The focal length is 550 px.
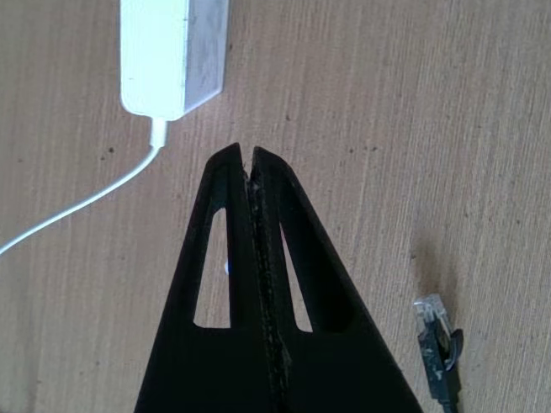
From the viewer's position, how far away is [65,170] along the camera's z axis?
10.60 inches

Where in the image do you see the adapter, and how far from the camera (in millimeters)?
(172, 43), 197 millimeters

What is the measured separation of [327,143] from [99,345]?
0.508 ft

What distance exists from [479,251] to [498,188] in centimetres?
2.6

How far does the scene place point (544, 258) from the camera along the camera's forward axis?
0.226 meters

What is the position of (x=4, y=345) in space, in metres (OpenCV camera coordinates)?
(-0.152, 0.078, 0.289)

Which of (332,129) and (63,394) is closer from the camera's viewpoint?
(332,129)

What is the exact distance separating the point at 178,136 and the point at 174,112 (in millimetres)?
46

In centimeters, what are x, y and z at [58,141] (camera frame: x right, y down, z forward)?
(-11.3, -3.3, 26.9)

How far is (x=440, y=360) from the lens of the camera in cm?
23.4

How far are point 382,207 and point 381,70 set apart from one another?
0.186 ft

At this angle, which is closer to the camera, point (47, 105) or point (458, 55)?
point (458, 55)

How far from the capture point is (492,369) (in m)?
0.234

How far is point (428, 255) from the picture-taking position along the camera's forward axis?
23.5 centimetres

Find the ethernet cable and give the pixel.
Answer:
(438, 349)

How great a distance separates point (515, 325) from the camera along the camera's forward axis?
23.0cm

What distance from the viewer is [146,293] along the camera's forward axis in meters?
0.266

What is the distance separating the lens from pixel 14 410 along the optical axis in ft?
0.959

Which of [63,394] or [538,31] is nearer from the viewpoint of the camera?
[538,31]
